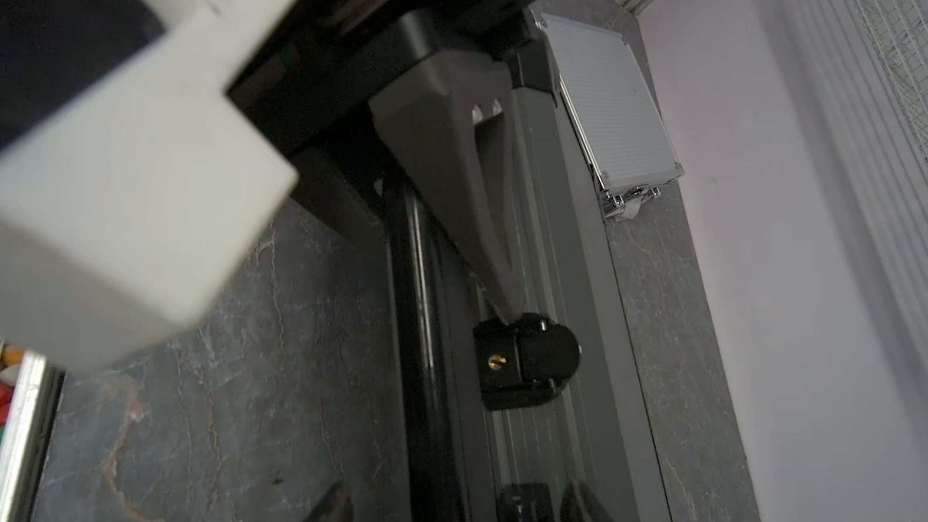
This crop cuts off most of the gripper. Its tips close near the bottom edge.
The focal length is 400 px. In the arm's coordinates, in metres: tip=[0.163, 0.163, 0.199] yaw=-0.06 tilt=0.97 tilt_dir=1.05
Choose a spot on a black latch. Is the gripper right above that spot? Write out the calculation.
Black latch: pixel (528, 353)
Going straight down, the gripper lands at: (457, 509)
Error right in the picture ≈ 0.030 m
Error up in the picture ≈ 0.040 m
Picture right, in the arm's axes = (cos(yaw), sin(yaw)) = (cos(-0.06), sin(-0.06)) = (0.998, -0.060)
Picture up, in the arm's axes = (-sin(yaw), cos(yaw)) = (0.060, 0.998)
Move = error right × picture right + error up × picture up = 0.030 × (0.998, -0.060) + 0.040 × (0.060, 0.998) = (0.032, 0.038) m
New position = tip + move = (0.163, 0.163) + (0.032, 0.038) = (0.195, 0.201) m
Length of the move = √(0.032² + 0.038²) = 0.050 m
Lined up (within 0.02 m)? 0.050 ≥ 0.02, so no
